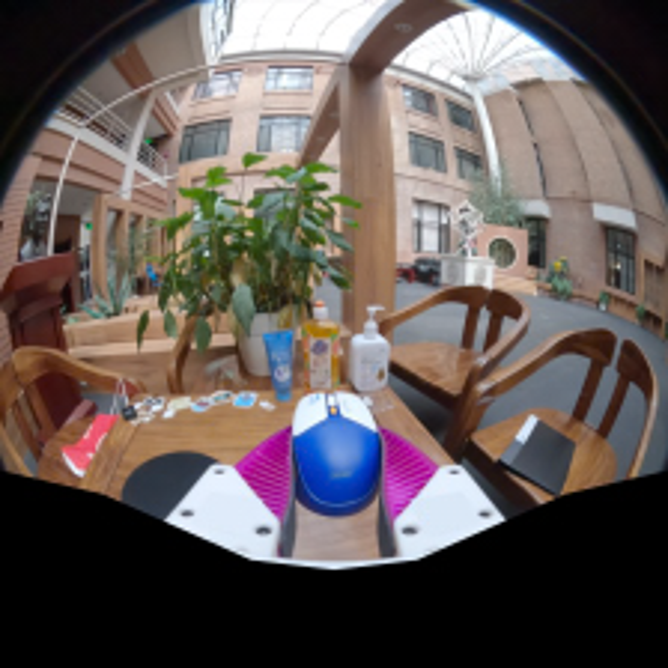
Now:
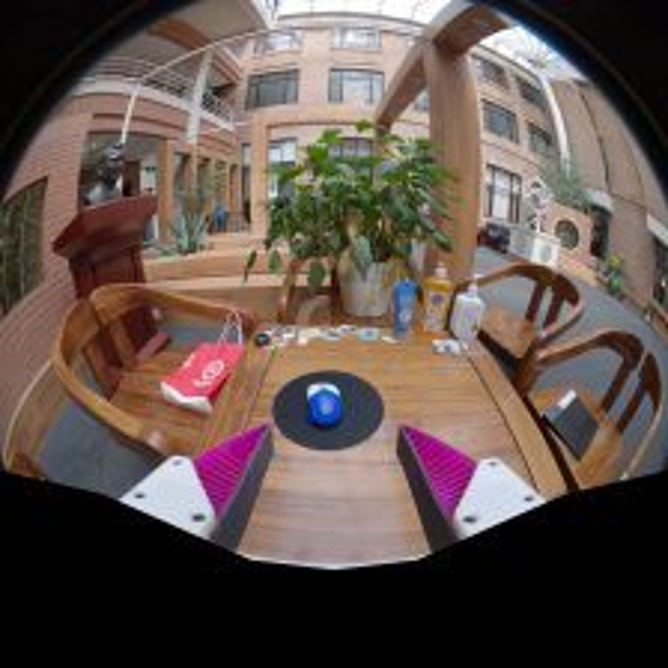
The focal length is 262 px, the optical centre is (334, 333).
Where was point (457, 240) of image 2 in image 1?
[373, 275]
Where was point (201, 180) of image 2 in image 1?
[133, 239]
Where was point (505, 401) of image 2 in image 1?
hidden
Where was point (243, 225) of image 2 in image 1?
hidden
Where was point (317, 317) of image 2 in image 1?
[217, 381]
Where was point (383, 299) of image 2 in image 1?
hidden
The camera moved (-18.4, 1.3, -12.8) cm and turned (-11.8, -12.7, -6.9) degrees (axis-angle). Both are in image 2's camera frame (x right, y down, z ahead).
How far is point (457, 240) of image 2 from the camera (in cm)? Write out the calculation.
Same point in image 1: (373, 275)
Lens distortion: too large to triangulate
Estimated depth: about 159.0 cm
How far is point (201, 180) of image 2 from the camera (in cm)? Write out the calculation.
Same point in image 1: (133, 239)
Lens distortion: too large to triangulate
Estimated depth: about 457.6 cm
